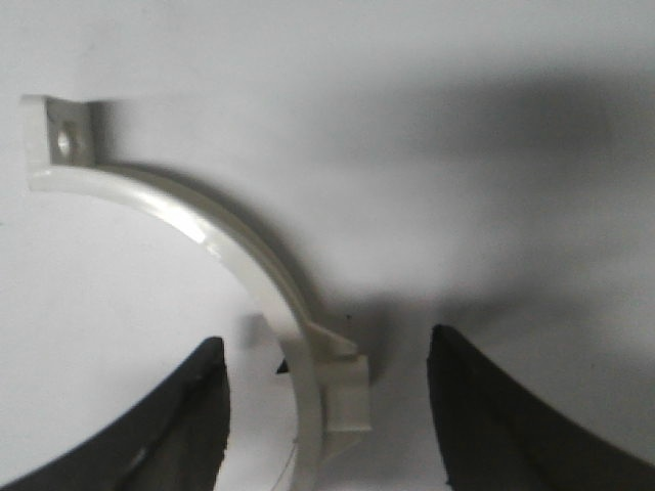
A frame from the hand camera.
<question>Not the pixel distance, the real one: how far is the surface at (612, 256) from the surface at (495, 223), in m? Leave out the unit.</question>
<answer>0.032</answer>
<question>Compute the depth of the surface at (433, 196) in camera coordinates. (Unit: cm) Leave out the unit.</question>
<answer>13.4</answer>
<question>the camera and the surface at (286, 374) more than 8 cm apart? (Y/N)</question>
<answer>Y</answer>
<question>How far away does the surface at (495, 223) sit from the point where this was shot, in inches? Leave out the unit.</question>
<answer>5.3</answer>
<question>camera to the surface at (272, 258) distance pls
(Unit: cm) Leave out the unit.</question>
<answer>12.9</answer>
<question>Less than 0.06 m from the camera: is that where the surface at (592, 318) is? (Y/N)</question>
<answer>N</answer>
